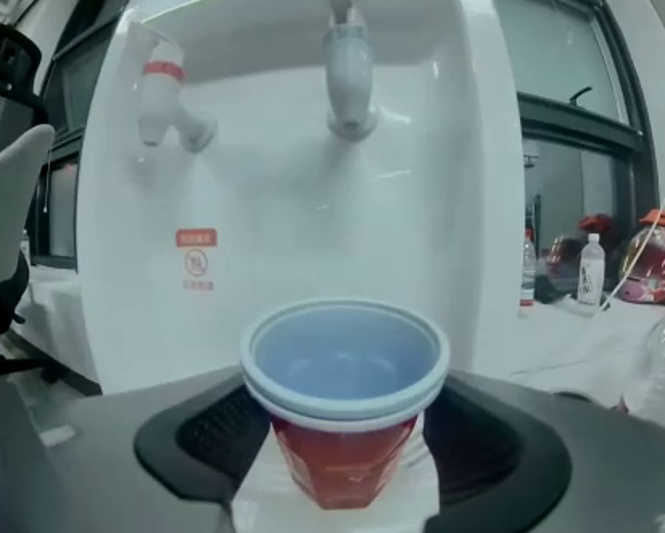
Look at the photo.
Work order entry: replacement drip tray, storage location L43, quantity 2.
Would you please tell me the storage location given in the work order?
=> The storage location is L43.
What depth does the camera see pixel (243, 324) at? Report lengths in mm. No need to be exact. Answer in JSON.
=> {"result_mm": 159}
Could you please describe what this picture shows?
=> A cup with a pale blue inside and a red lower part is held in front of a white water dispenser with two taps, with windows and some bottles in the background.
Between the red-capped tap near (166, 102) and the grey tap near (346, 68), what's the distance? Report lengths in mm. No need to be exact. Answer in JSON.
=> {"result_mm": 103}
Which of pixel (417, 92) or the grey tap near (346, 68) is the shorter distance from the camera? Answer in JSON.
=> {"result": "grey tap near (346, 68)"}
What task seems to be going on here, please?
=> It looks like a cup is being brought to a tap to be filled.
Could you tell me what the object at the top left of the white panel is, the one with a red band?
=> It is a white tap with a red band.
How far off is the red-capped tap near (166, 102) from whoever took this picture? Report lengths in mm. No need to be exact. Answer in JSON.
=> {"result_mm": 106}
